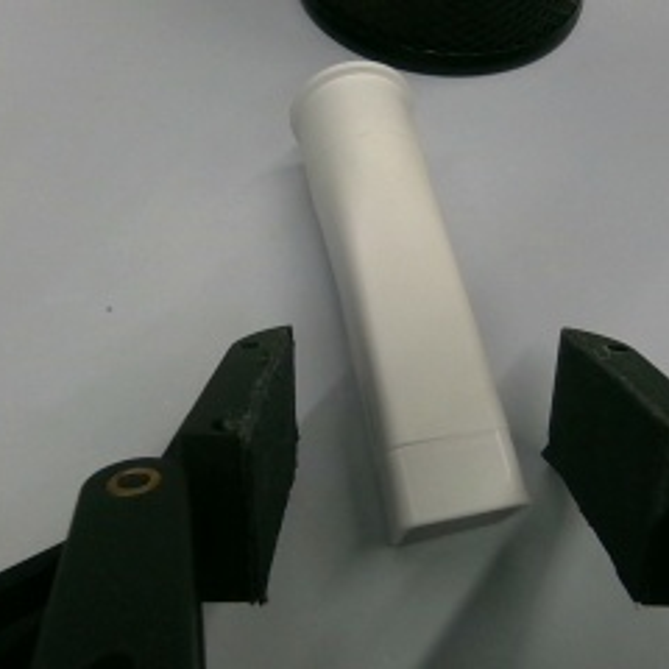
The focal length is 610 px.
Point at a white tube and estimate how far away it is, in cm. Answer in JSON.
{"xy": [444, 455], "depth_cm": 9.4}
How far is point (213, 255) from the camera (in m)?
0.130
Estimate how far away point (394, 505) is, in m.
0.095
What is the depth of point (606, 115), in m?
0.156
